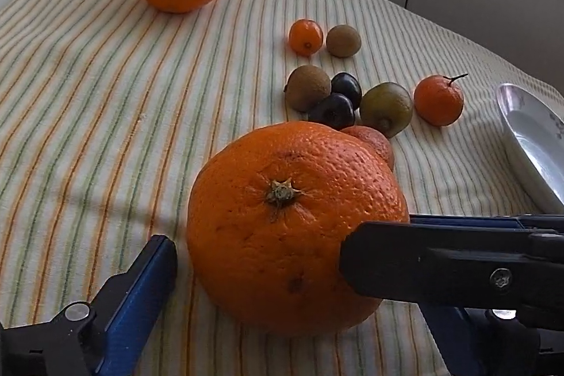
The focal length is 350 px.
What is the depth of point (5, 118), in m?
0.124
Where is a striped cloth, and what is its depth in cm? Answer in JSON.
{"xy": [62, 137], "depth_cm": 13.1}
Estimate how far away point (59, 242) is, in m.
0.103
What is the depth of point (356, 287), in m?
0.083
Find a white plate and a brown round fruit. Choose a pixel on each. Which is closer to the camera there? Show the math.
White plate: pixel (551, 163), depth ≈ 28.2 cm
Brown round fruit: pixel (309, 83), depth ≈ 19.0 cm
Depths: 19.0 < 28.2
Closer: brown round fruit
